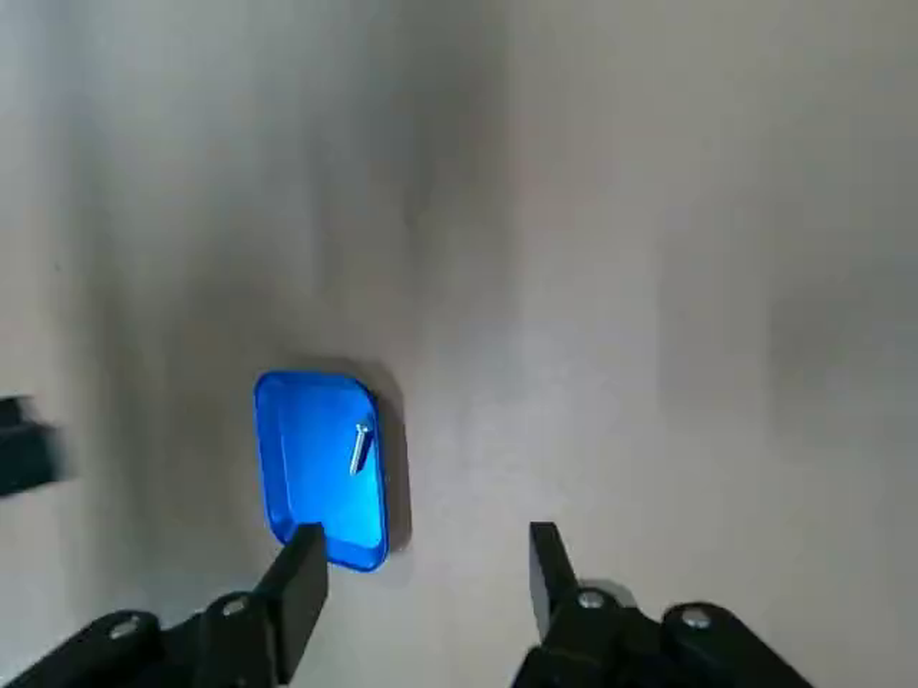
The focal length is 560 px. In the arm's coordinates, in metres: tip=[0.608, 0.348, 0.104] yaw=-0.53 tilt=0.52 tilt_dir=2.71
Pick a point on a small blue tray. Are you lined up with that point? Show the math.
Small blue tray: at (313, 416)
Where the gripper would land: (558, 436)
Offset right in the image ~ -0.141 m
Offset up in the image ~ -0.008 m, after correcting for the viewing angle (in raw pixels, the point is above the landing spot)
Image right, in the arm's axes = (cos(yaw), sin(yaw)) = (cos(-0.53), sin(-0.53)) = (0.863, -0.506)
Image up, in the arm's axes = (-sin(yaw), cos(yaw)) = (0.506, 0.863)
Move = offset right * image right + offset up * image up = -0.141 * (0.863, -0.506) + (-0.008) * (0.506, 0.863) = (-0.126, 0.064) m
New position = tip + move = (0.608, 0.348) + (-0.126, 0.064) = (0.482, 0.412) m
Length of the move = sqrt((-0.126)**2 + 0.064**2) = 0.141 m
Lined up (within 0.02 m)? 0.141 >= 0.02, so no
